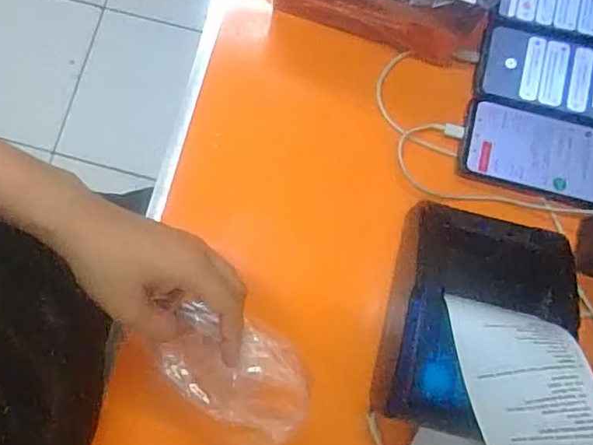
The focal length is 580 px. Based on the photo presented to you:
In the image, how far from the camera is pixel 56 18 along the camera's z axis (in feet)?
4.668

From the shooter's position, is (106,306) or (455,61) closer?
(106,306)

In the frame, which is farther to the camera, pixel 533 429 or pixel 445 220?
pixel 445 220

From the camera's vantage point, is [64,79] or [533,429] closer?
[533,429]

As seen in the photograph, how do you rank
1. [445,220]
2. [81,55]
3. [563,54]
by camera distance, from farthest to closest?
[81,55] → [563,54] → [445,220]

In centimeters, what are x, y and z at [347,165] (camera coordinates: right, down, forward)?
(4.8, -5.5, 54.9)

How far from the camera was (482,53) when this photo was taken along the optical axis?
53.6 cm

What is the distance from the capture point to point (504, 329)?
0.411 m

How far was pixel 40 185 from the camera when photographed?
36.1 cm

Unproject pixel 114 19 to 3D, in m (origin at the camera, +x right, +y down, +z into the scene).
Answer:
(-0.453, -0.506, 1.379)

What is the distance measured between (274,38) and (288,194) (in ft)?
0.497

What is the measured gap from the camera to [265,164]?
560mm

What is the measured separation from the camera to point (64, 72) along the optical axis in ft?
4.622

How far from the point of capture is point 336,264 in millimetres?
542

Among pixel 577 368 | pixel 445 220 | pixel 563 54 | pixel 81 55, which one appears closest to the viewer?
pixel 577 368

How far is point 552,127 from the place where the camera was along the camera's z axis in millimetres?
524

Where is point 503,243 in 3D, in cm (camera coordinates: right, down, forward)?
(16.2, 1.6, 47.1)

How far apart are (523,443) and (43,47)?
1430 millimetres

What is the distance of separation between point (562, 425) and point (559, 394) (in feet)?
0.057

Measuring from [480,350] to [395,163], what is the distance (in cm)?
19.5

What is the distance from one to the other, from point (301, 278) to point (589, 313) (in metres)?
0.246

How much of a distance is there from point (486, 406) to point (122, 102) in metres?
1.245

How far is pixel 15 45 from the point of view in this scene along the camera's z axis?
1443 mm
